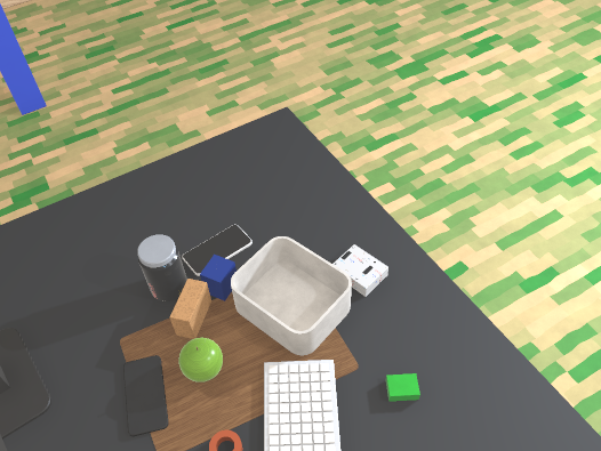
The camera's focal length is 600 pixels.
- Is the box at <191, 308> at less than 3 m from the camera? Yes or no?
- Yes.
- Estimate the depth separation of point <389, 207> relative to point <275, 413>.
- About 1.15 m.
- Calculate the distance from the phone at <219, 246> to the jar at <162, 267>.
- About 0.19 m.
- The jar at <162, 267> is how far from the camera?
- About 1.14 m.
